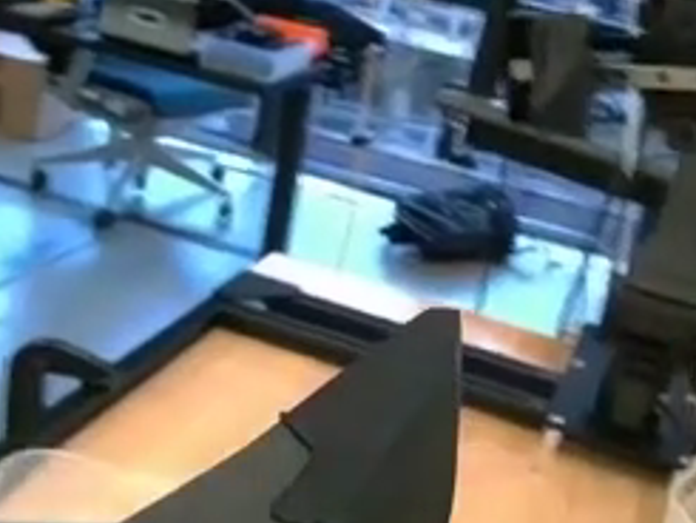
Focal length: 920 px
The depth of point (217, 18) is 2.2 m.
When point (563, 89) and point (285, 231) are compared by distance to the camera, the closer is point (563, 89).
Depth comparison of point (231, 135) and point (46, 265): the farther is point (231, 135).
